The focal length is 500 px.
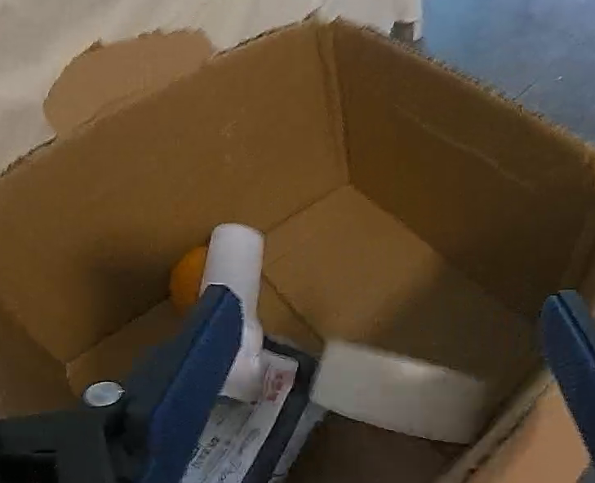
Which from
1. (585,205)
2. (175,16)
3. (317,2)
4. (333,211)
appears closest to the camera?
(585,205)

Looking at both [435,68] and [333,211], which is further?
[333,211]

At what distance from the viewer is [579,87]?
1.180m

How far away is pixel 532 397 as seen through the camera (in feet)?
0.439

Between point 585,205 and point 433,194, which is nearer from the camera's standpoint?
point 585,205

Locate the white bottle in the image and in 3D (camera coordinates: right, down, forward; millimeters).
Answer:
(239, 267), at (-32, 14, 276)

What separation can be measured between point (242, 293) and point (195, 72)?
0.126 m

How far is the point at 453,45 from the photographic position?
138.7 centimetres

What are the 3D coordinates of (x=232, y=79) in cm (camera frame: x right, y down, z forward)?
(-4.1, -9.4, 28.8)

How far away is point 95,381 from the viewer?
1.039ft

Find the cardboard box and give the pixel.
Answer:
(476, 152)

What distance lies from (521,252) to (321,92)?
16.7 centimetres

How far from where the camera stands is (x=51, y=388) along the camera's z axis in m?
0.281

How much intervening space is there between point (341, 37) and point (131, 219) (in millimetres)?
172

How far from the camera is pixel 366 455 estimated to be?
0.875 ft

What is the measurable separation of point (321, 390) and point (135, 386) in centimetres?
18.6

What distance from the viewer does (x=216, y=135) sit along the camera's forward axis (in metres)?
0.304

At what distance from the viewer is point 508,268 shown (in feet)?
0.928

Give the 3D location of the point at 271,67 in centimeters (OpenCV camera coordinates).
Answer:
(-1.8, -10.6, 29.7)
